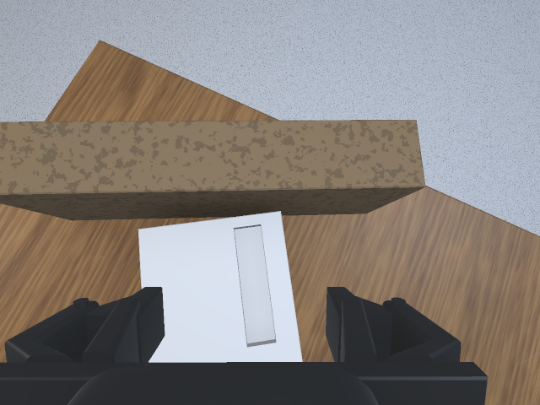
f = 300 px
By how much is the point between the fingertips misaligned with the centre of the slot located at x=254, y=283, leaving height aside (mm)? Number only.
8

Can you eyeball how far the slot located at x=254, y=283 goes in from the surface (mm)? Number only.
8

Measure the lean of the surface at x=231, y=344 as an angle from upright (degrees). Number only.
90

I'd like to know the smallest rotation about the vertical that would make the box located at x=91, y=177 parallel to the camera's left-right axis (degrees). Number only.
2

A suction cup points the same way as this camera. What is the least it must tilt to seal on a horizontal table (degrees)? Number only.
12

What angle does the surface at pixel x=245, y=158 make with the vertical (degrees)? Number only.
90

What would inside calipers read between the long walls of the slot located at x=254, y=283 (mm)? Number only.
17

